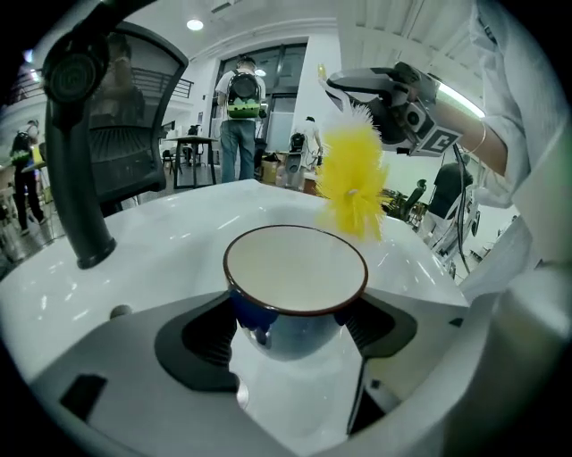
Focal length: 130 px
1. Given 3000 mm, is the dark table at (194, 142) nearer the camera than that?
yes
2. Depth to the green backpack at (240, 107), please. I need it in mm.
~960 mm
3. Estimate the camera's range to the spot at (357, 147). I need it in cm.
~8.4 cm
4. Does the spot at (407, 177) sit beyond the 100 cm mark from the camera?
yes
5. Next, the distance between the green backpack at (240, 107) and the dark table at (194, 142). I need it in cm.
~96.3 cm
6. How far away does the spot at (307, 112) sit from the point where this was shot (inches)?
~105.8 in
